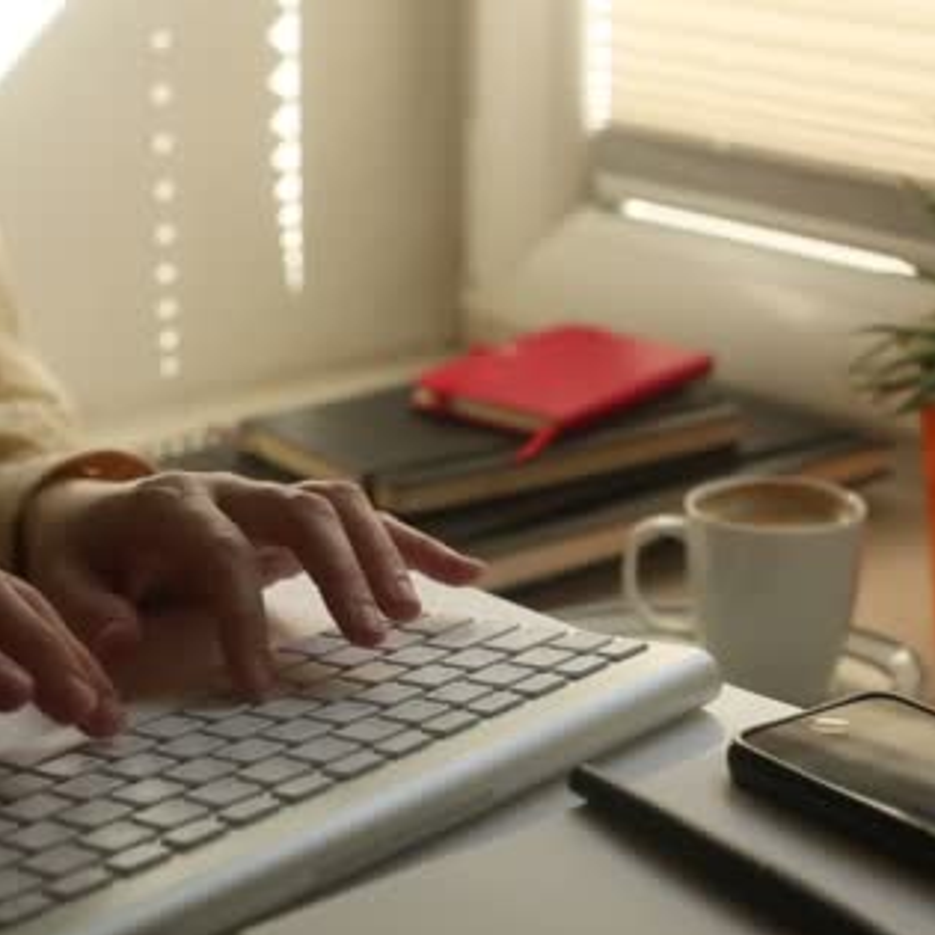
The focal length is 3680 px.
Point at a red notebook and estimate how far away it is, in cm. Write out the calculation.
Position in the image: (556, 381)
Opposite edges: (414, 399), (707, 360)
Apparent size = √((707 − 414)² + (399 − 360)²) = 296 px
True size ≈ 11.2 cm
Distance from the camera = focal length × true size / apparent size = 3680 × 11.2 / 296 = 139.2 cm
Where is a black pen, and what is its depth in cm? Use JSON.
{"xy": [761, 886], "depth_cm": 90.2}
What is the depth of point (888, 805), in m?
0.936
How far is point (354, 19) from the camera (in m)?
1.588
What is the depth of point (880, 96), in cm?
146.1
